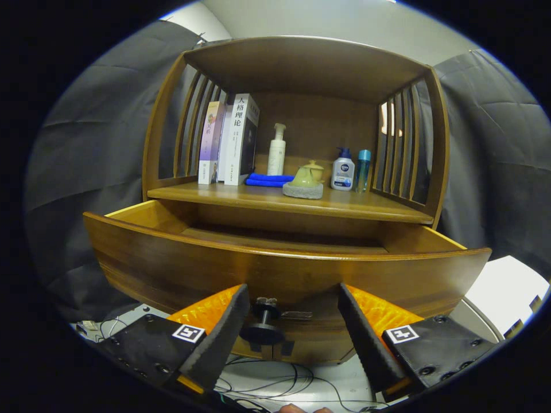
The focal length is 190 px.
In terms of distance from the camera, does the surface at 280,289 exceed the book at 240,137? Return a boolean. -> false
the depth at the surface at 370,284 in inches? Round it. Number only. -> 5
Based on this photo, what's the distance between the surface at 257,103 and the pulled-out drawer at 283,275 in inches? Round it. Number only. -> 25
